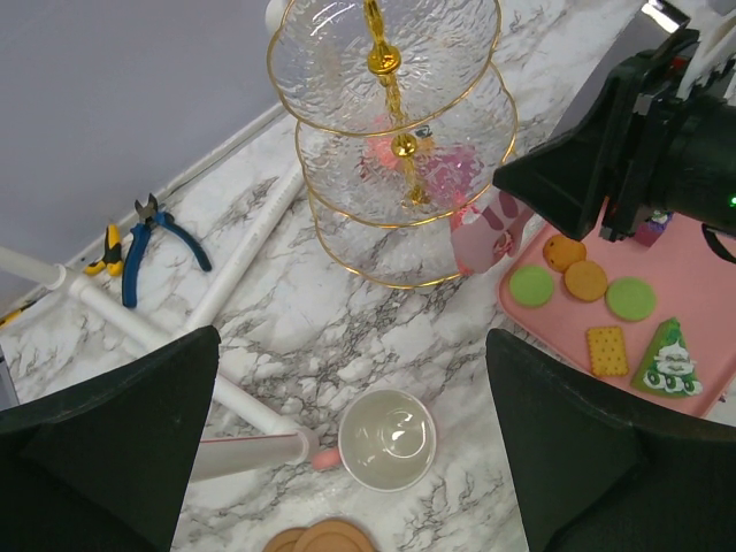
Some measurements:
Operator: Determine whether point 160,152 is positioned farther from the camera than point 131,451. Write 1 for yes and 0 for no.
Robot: 1
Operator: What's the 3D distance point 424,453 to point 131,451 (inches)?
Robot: 13.8 inches
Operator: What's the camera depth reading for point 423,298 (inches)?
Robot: 19.7 inches
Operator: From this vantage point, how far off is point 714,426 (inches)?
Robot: 2.8 inches
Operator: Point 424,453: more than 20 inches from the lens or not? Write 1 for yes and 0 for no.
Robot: 0
